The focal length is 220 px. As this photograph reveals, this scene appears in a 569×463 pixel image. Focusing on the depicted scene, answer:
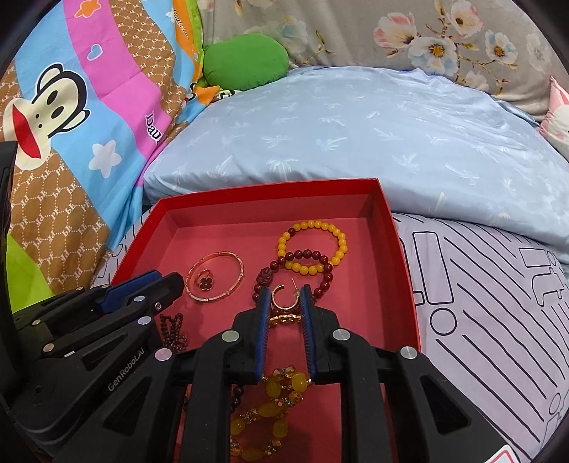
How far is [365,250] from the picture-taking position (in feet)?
0.628

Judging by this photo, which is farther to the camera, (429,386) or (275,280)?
(275,280)

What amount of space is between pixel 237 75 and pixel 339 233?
0.736m

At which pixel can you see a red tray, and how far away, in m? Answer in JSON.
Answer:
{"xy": [399, 258], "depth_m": 0.131}

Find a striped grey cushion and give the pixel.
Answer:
(490, 320)

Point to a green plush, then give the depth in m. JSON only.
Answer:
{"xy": [245, 60], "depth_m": 0.599}

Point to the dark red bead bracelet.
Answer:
(320,258)

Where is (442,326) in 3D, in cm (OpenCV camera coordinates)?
(12.2, 6.7, 13.0)

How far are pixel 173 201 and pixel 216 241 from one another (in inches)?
2.83

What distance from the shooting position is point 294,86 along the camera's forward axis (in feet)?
1.808

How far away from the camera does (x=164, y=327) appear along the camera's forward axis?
0.161 meters

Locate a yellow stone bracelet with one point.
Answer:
[270,409]

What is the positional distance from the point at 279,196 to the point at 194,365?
0.171 meters

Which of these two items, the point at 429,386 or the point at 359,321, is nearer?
the point at 429,386

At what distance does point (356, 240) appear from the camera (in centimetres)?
20.0

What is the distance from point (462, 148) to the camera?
0.758ft

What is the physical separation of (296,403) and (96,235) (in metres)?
0.344

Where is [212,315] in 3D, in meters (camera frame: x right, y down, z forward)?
(-0.063, 0.066, 0.175)

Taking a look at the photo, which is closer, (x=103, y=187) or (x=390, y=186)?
(x=390, y=186)

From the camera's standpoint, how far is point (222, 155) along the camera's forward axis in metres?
0.287

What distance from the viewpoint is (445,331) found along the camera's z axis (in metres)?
0.127

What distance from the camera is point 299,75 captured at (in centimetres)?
65.8
